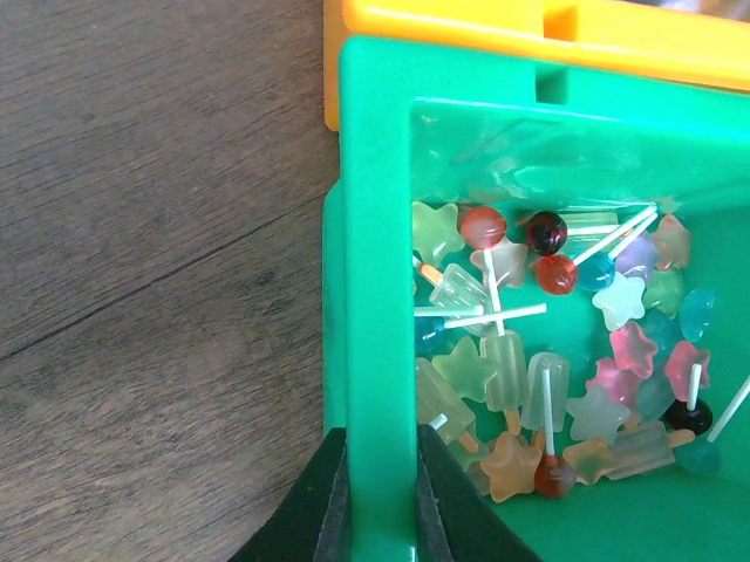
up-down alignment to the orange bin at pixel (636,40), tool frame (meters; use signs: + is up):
+0.08
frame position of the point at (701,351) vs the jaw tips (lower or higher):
higher
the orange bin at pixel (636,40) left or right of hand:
right
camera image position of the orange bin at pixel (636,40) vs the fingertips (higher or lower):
higher
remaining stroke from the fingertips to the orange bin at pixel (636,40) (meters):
0.02
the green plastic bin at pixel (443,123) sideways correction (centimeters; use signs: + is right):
+1
